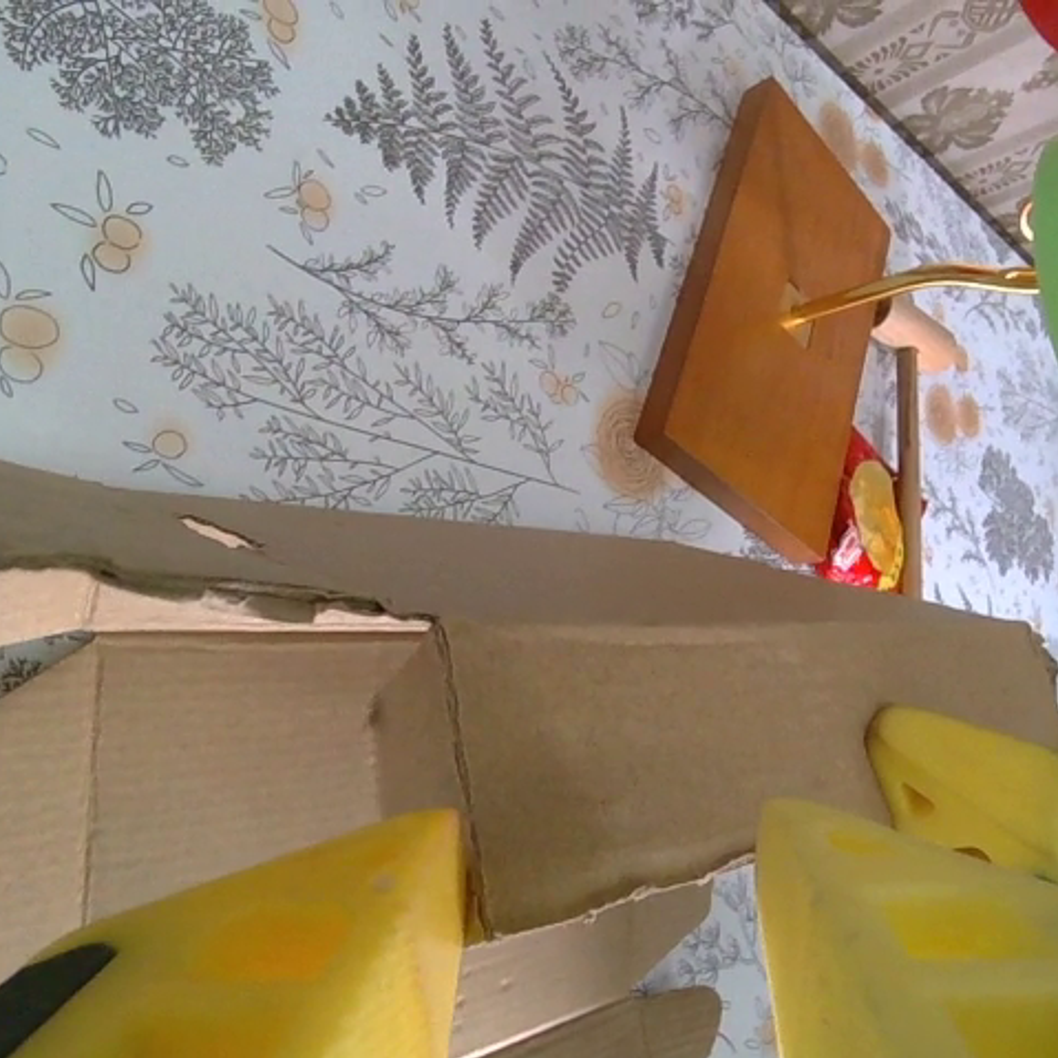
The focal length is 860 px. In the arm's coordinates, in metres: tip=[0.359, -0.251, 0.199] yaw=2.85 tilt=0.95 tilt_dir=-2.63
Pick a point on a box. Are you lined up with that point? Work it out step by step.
Box: pixel (297, 674)
Spot straight below the gripper: (559, 836)
Gap right in the image ≈ 0.043 m (measured parallel to the ground, though from here the point appears left of the landing spot)
Gap up in the image ≈ 0.021 m
Image right, in the arm's axes = (cos(yaw), sin(yaw)) = (cos(2.85), sin(2.85)) = (-0.958, 0.287)
Image up, in the arm's axes = (-sin(yaw), cos(yaw)) = (-0.287, -0.958)
Move = gap right × image right + gap up × image up = 0.043 × (-0.958, 0.287) + 0.021 × (-0.287, -0.958) = (-0.047, -0.008) m
New position = tip + move = (0.359, -0.251) + (-0.047, -0.008) = (0.312, -0.259) m
Length of the move = √((-0.047)² + (-0.008)²) = 0.048 m
Lined up (within 0.02 m)? 0.048 ≥ 0.02, so no
